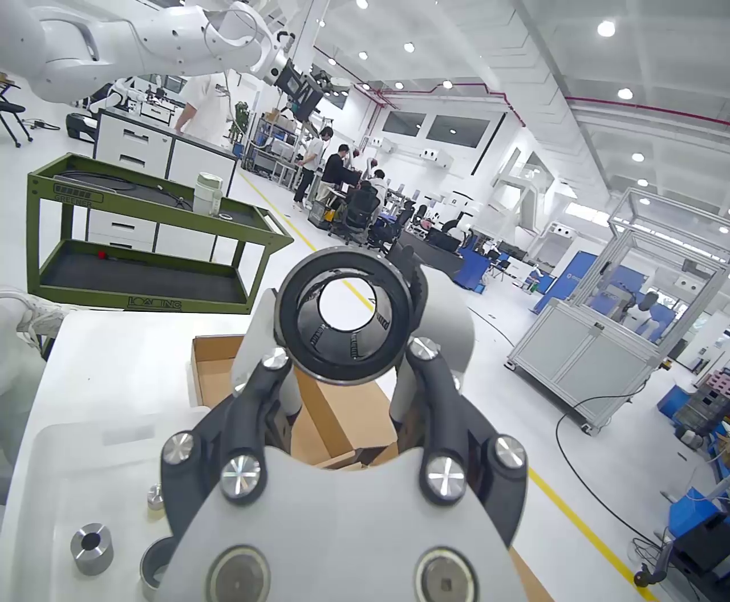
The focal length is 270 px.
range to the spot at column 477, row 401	2.0 m
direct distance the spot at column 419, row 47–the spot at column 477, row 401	7.3 m
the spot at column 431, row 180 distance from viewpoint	8.1 m
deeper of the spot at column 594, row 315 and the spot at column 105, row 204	The spot at column 594, row 315
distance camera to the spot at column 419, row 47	5.8 m
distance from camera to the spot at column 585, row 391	2.3 m
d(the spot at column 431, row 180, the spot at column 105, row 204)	8.5 m
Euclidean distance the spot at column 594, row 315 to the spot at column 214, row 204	3.1 m
